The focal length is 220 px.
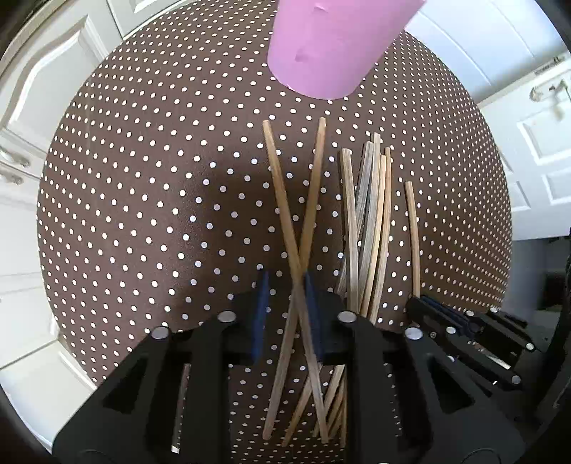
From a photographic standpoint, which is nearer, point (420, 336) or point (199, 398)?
point (199, 398)

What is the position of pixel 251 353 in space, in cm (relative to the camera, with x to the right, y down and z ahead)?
(-1.2, 4.6, 6.7)

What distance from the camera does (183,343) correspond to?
0.07 meters

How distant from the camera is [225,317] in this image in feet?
0.26

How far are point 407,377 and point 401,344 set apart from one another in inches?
0.57

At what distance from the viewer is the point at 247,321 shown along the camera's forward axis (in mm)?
82

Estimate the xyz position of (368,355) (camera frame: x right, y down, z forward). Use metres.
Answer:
(0.027, 0.044, 0.058)

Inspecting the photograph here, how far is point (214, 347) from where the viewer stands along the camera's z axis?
0.205 feet

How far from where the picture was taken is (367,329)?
0.234 feet

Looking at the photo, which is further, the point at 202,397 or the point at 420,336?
the point at 420,336

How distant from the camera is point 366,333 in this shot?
0.226ft

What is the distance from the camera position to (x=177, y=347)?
6.7 centimetres

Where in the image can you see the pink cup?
(331, 43)

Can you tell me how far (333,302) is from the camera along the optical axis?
0.10 meters

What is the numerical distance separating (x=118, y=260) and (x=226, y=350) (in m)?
0.11

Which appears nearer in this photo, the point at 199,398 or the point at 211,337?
the point at 199,398

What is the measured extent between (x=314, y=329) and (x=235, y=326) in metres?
0.03

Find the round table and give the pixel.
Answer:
[150,186]

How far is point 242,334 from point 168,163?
120 mm
